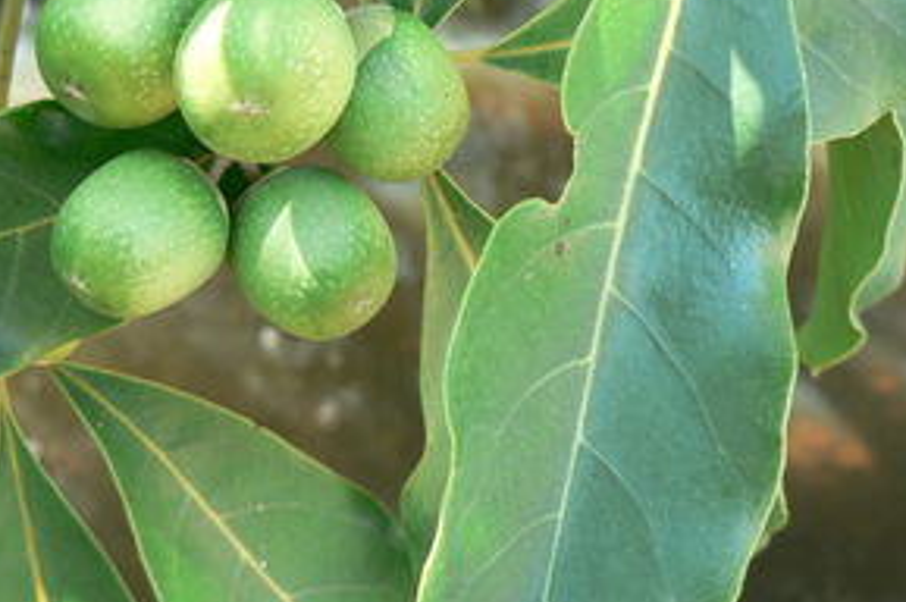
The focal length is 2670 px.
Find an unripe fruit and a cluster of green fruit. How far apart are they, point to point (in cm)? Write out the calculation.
Unripe fruit: pixel (120, 32), depth ~ 32.2 cm
Cluster of green fruit: pixel (249, 117), depth ~ 31.2 cm
Offset across the image ~ 1.9 cm
Depth offset = 32.2 - 31.2 = 1.0 cm
Total distance = sqrt(offset across the image**2 + depth offset**2) = sqrt(1.9**2 + 1.0**2) = 2.1 cm
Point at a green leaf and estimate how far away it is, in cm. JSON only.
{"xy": [437, 327], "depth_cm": 36.1}
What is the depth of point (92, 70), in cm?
32.2
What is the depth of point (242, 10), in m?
0.31
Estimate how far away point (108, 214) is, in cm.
32.4
